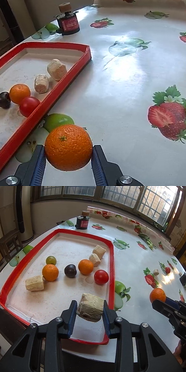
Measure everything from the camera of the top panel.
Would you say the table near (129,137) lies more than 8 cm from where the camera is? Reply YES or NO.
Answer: YES.
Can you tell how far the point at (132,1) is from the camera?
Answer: 55.4 cm.
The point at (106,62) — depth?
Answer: 31.1 cm.
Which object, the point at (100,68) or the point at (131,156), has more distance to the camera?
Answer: The point at (100,68).
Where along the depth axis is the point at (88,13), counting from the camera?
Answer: 57.3 cm.
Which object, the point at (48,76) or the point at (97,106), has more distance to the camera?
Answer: The point at (48,76).
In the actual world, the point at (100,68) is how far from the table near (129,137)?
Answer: 14.9 cm.
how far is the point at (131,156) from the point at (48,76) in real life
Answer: 20.9 cm.
